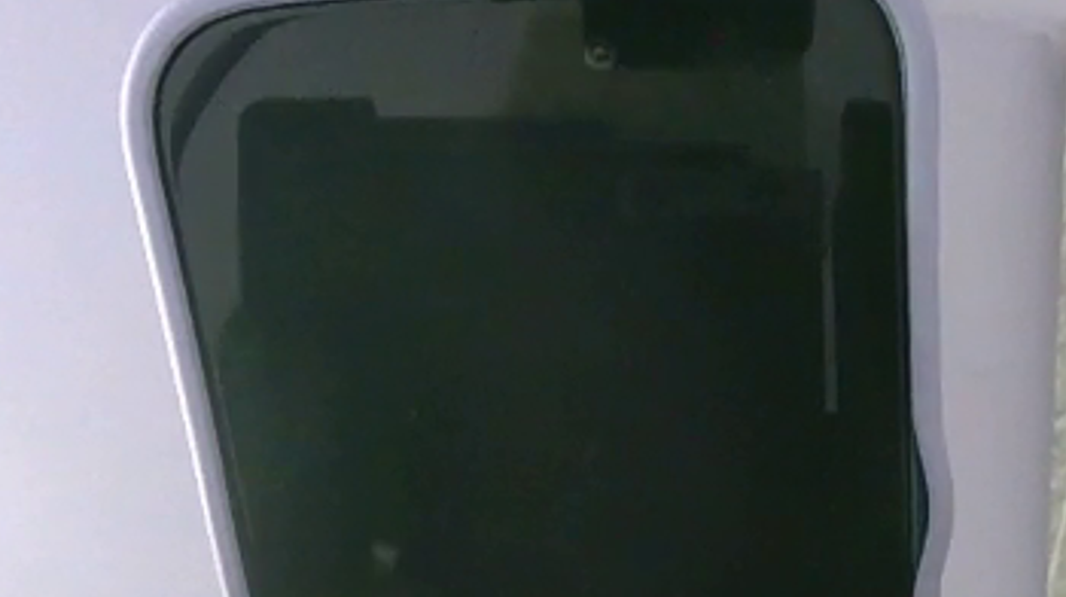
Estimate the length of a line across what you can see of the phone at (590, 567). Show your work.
Physical span ≈ 7.4 cm
Edges: (222, 581), (937, 555)
Span in pixels = sqrt((937 - 222)^2 + (581 - 555)^2) = 715 px
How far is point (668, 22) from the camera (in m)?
0.120
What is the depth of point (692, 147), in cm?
12.3
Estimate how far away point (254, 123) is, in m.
0.122
